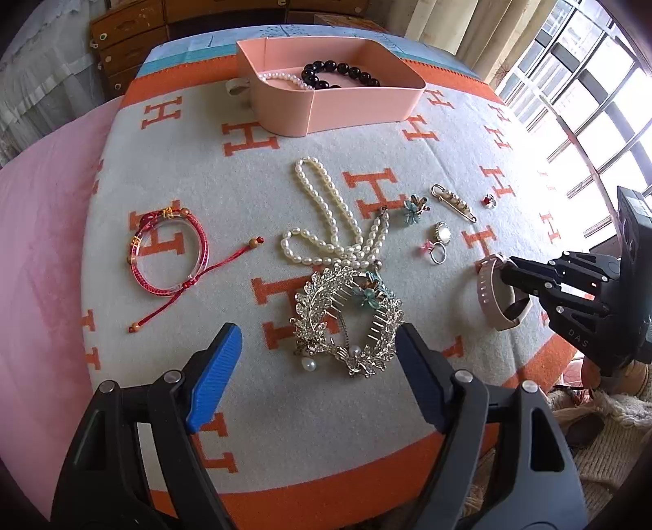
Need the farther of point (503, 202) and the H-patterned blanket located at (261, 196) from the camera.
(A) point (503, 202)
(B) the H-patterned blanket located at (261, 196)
A
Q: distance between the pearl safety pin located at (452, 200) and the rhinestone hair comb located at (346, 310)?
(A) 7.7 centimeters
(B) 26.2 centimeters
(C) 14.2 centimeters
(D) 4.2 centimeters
C
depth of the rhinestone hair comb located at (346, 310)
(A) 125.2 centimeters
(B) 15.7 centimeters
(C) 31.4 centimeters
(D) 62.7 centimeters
B
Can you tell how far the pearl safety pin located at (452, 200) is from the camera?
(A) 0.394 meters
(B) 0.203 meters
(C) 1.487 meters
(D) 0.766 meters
B
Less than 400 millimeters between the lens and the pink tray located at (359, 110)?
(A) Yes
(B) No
A
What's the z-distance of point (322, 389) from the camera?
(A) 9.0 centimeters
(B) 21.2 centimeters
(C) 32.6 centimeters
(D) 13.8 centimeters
D
